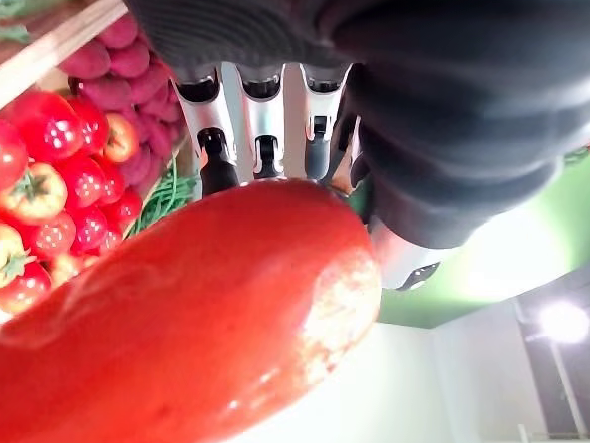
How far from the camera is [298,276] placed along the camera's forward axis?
0.262 ft

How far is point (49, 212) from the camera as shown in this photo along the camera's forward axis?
0.361 metres

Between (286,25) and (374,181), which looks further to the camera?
(374,181)

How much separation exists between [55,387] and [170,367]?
30 mm

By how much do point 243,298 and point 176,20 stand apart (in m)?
0.071

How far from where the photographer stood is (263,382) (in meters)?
0.074

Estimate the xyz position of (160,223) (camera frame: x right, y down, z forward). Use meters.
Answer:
(-0.041, 0.001, 0.094)

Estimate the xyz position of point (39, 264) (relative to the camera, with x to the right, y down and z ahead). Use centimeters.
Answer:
(-30.8, 5.2, 36.9)

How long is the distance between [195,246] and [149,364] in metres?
0.031

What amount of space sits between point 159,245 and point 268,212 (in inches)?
1.27

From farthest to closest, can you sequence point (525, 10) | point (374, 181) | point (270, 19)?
1. point (374, 181)
2. point (270, 19)
3. point (525, 10)

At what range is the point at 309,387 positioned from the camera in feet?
0.274

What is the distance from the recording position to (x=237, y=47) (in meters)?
0.082

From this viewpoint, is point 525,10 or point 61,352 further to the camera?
point 61,352

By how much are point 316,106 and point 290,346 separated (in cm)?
10.6

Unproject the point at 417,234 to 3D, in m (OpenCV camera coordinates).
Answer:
(0.037, 0.004, 0.090)

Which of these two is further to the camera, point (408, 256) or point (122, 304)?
point (408, 256)

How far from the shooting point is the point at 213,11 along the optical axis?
7.2 centimetres

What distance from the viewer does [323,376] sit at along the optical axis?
0.086 m

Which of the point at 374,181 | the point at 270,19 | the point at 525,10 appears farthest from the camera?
the point at 374,181

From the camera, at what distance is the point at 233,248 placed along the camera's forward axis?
0.267ft

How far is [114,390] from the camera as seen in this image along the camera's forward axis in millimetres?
73
